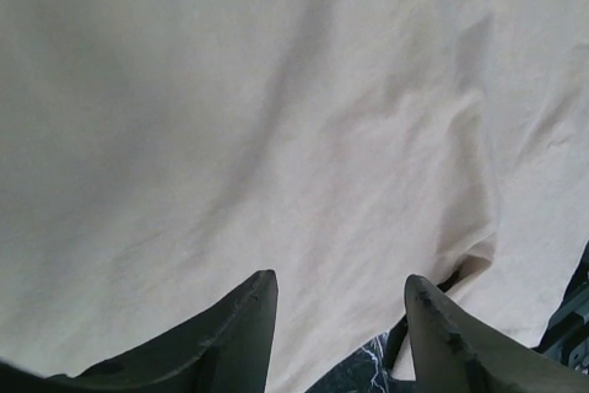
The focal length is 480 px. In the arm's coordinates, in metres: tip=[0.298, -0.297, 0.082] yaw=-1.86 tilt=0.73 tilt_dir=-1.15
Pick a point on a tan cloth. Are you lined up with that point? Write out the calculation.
Tan cloth: at (349, 108)
Where the gripper would land, going straight down: (248, 212)
Gap right in the picture ≈ 0.049 m
Gap up in the picture ≈ 0.040 m
Picture right, in the arm's axes = (cos(yaw), sin(yaw)) = (cos(-1.86), sin(-1.86)) = (-0.285, -0.958)
Picture up, in the arm's axes = (-sin(yaw), cos(yaw)) = (0.958, -0.285)
Move = gap right · picture right + gap up · picture up = 0.049 · (-0.285, -0.958) + 0.040 · (0.958, -0.285) = (0.024, -0.058) m
Target = tip + move = (0.298, -0.297) + (0.024, -0.058) = (0.322, -0.355) m
Distance to move = √(0.024² + (-0.058)²) = 0.063 m
Lined up (within 0.02 m)? 0.063 ≥ 0.02, so no
